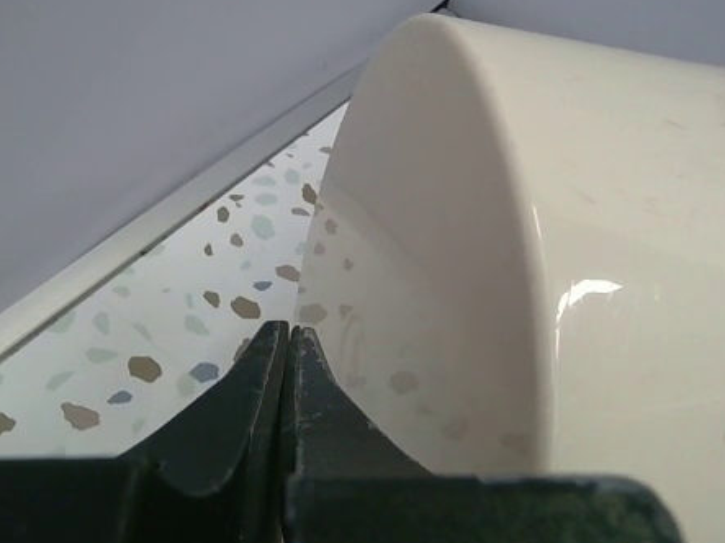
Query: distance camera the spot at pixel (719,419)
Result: About 0.125 m.
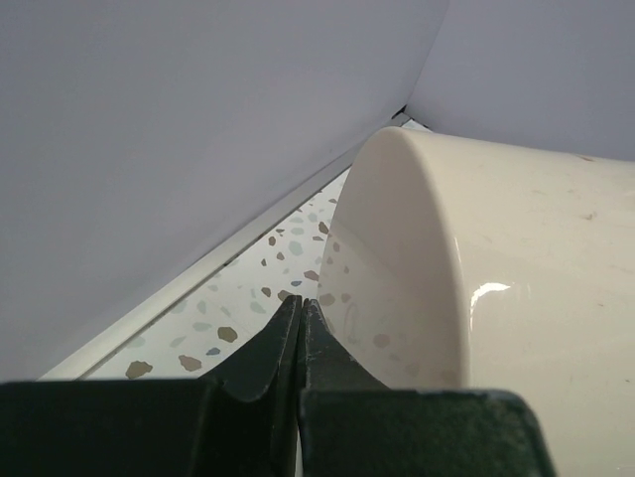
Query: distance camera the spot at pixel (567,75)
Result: About 0.587 m.
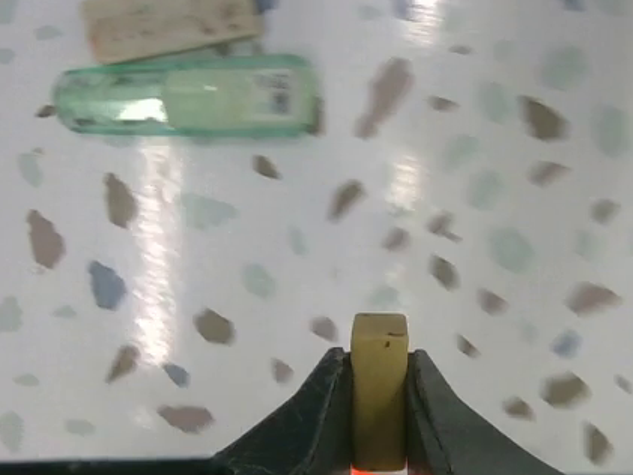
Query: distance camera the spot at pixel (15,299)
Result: About 0.230 m.
